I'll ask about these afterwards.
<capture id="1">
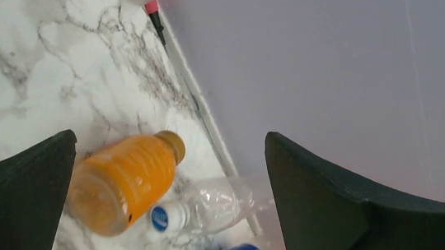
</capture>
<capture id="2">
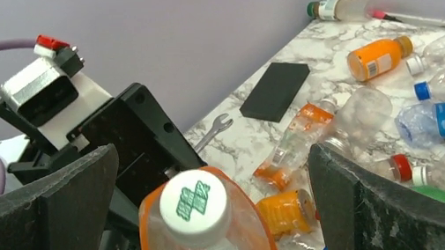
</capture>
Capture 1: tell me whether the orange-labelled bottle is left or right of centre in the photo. Left.
